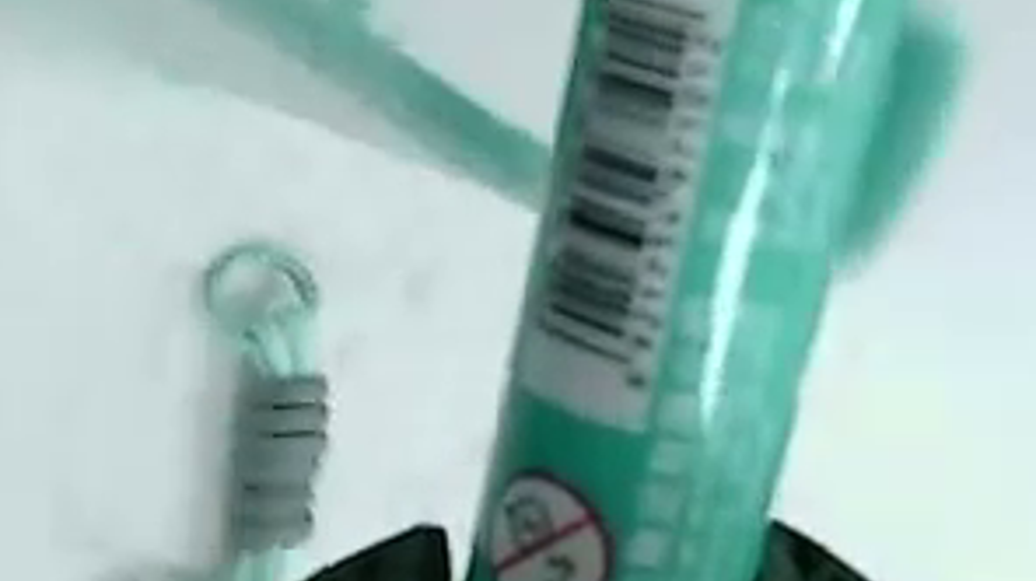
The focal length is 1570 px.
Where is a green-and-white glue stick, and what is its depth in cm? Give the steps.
Location: (694, 211)
Opposite edges: (531, 288), (807, 351)
Span in pixels = sqrt((807 - 531)^2 + (351 - 288)^2) = 283 px
Real span: about 2.1 cm
Distance = focal length * real span / span in pixels = 1570 * 2.1 / 283 = 11.7 cm
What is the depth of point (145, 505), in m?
0.340
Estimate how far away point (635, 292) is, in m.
0.114
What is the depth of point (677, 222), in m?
0.111
